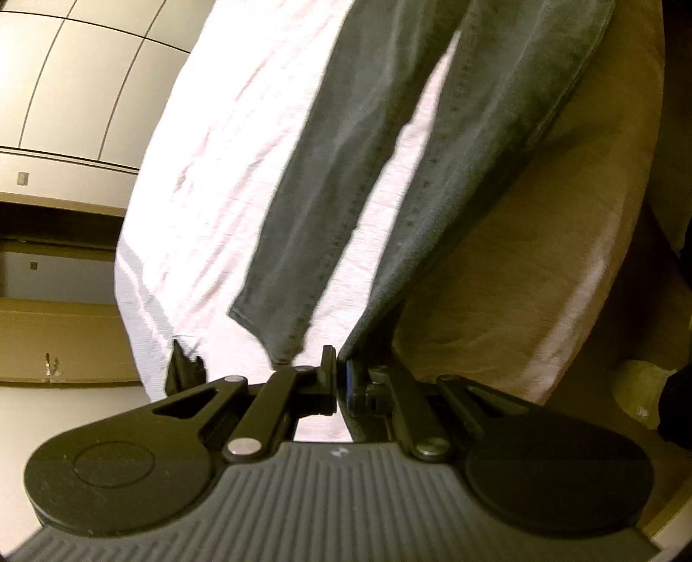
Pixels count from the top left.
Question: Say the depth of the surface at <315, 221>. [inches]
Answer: About 14.4 inches from the camera.

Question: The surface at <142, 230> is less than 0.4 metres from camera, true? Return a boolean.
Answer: false

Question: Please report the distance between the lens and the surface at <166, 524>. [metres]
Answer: Roughly 0.036 metres from the viewpoint.

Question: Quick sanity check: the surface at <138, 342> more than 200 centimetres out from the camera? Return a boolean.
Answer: false

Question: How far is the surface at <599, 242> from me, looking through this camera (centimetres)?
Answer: 17.8 centimetres, roughly.

